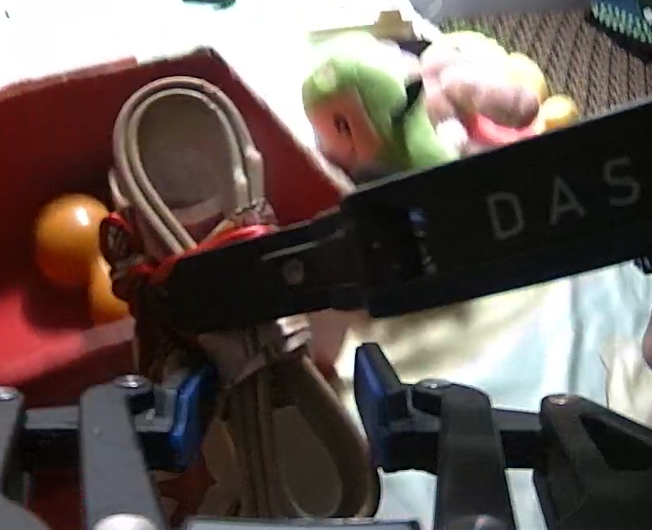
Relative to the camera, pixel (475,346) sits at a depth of 41 centimetres.
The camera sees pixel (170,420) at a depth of 11 centimetres.
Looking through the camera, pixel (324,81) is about 37 centimetres away.
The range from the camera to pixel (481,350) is 40 centimetres.
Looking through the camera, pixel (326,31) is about 62 centimetres away.
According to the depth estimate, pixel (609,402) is 39 centimetres from the camera.
